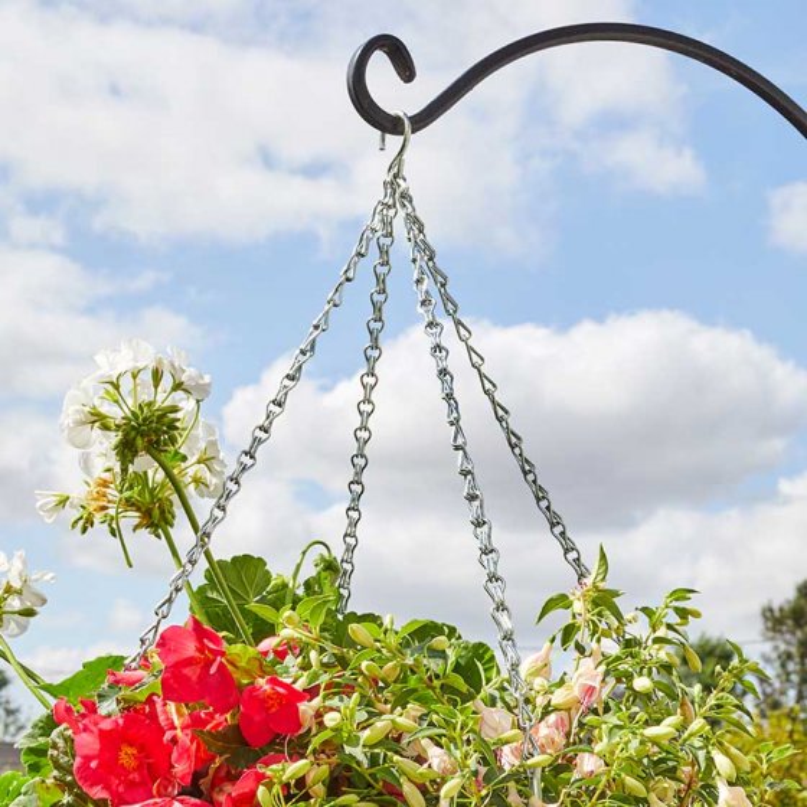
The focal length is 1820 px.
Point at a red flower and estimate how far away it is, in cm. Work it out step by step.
Location: (196, 666)
Endpoints: (172, 626), (222, 711)
Size in pixels = sqrt((222 - 172)^2 + (711 - 626)^2) = 99 px
True size ≈ 6.4 cm
Depth = focal length * true size / size in pixels = 1820 * 6.4 / 99 = 117.7 cm
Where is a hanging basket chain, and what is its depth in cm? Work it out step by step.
Location: (463, 460)
Endpoints: (398, 179), (528, 737)
Size in pixels = sqrt((528 - 398)^2 + (737 - 179)^2) = 573 px
True size ≈ 40.2 cm
Depth = focal length * true size / size in pixels = 1820 * 40.2 / 573 = 127.7 cm
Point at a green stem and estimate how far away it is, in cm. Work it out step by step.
Location: (206, 551)
Endpoints: (153, 448), (251, 643)
Size in pixels = sqrt((251 - 153)^2 + (643 - 448)^2) = 218 px
True size ≈ 16.1 cm
Depth = focal length * true size / size in pixels = 1820 * 16.1 / 218 = 134.4 cm
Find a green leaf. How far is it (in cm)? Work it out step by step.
Location: (85, 679)
Endpoints: (54, 696), (124, 657)
Size in pixels = sqrt((124 - 54)^2 + (696 - 657)^2) = 80 px
True size ≈ 6.3 cm
Depth = focal length * true size / size in pixels = 1820 * 6.3 / 80 = 143.3 cm
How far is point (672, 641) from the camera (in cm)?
128.2
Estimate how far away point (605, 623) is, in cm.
132.4
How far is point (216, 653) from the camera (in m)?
1.187
